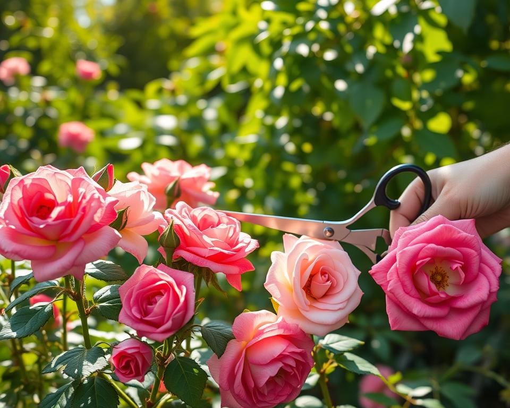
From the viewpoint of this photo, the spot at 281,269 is 69 cm away.
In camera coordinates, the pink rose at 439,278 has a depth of 68 cm.
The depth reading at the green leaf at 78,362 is 67 cm.
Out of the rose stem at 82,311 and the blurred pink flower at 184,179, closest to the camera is the rose stem.
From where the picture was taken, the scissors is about 80 cm away.
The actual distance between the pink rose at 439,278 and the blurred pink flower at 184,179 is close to 28 cm.
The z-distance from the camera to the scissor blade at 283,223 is 80 cm.
